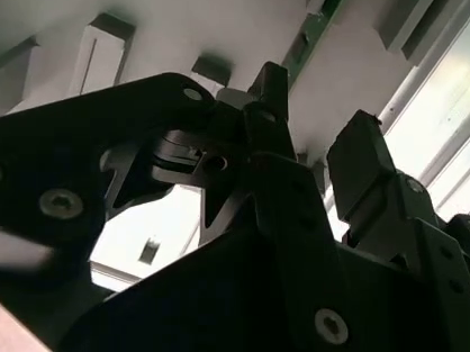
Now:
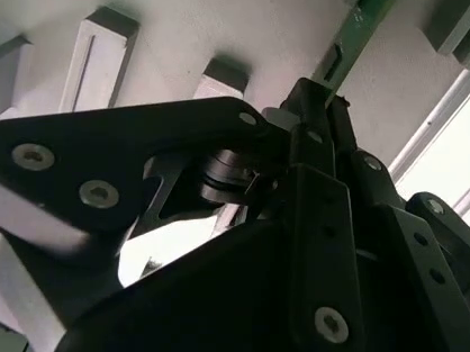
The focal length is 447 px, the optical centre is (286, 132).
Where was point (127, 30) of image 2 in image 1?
[125, 34]
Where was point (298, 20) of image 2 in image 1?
[272, 23]
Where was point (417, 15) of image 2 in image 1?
[373, 18]
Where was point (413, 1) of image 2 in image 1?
[368, 6]
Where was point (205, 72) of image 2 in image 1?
[193, 69]
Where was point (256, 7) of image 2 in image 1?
[236, 12]
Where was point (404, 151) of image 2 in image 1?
hidden
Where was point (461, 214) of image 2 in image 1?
[420, 189]
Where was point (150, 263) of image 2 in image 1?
[146, 241]
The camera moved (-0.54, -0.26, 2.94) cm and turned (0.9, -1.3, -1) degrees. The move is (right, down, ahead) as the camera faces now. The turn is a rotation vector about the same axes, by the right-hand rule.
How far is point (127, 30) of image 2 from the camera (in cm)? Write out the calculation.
In image 1: (125, 34)
Lens distortion: small
Without the rotation = (125, 34) rotated by (-0.9, 1.3, 1) degrees = (139, 39)
Shift in x = 139 - 127 = 12 px
Pixels from centre = 139 - 286 = -147 px
Depth = (focal length * move right - pixels from centre * move ahead) / shift = (447 * (-0.54) - (-147) * 2.94) / 12 = (-241.38 - (-432.18)) / 12 = 190.8 / 12 = 15.9 cm
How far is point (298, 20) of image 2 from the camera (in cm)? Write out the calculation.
In image 1: (272, 23)
Lens distortion: small
Without the rotation = (272, 23) rotated by (-0.9, 1.3, 1) degrees = (284, 30)
Shift in x = 284 - 298 = -14 px
Pixels from centre = 284 - 286 = -2 px
Depth = (focal length * move right - pixels from centre * move ahead) / shift = (447 * (-0.54) - (-2) * 2.94) / (-14) = (-241.38 - (-5.88)) / (-14) = -235.5 / (-14) = 16.8 cm
